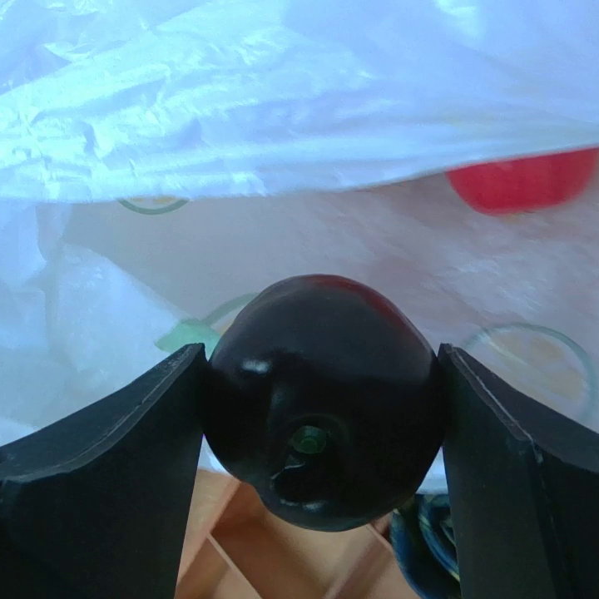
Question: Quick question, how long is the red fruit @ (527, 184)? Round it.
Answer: 0.06 metres

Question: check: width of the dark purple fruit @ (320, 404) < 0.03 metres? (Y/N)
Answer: N

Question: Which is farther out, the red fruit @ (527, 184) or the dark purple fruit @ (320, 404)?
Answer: The red fruit

